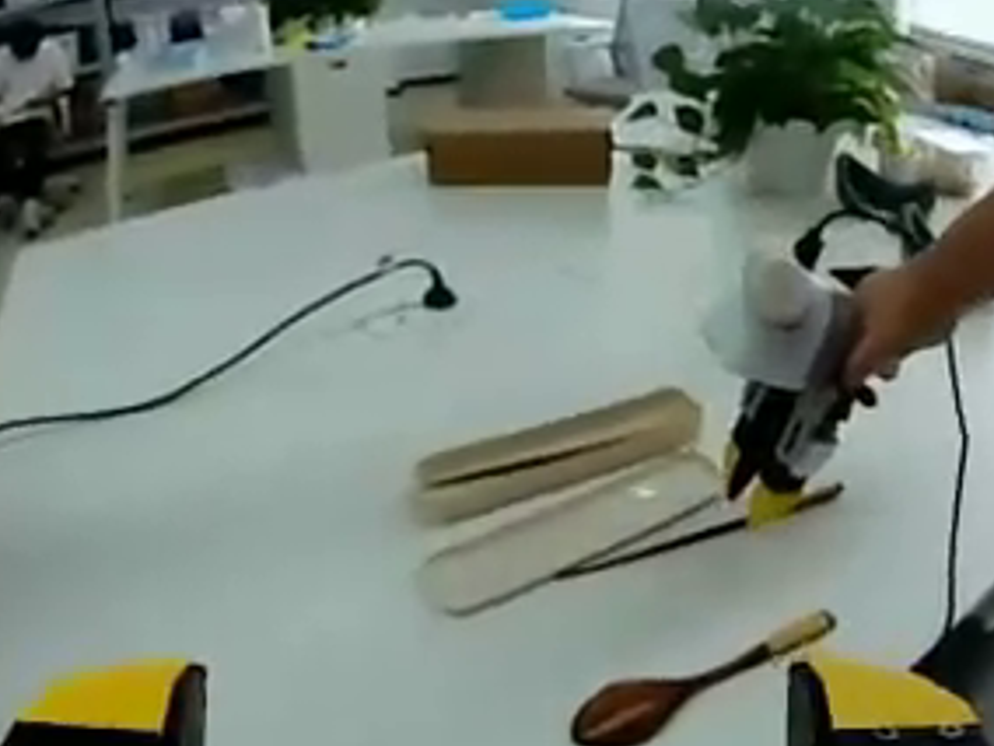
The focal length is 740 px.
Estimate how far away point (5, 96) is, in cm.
369.6
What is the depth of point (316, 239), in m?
1.012
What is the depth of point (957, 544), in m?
0.462
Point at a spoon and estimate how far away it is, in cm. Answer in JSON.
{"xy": [631, 709], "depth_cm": 36.6}
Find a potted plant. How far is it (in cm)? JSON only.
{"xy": [810, 61], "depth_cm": 103.3}
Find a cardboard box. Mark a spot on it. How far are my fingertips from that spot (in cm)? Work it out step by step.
Where the fingertips would meet: pixel (515, 614), depth ≈ 12.4 cm
Cardboard box: pixel (474, 145), depth ≈ 116.7 cm
Ahead = object depth − fingertip depth = 116.7 − 12.4 = 104.3 cm
Right of the fingertips ≈ -8.7 cm
Down from the fingertips ≈ -34.5 cm
Total distance = √(ahead² + right² + down²) = √(104.3² + (-8.7)² + (-34.5)²) = 110.2 cm
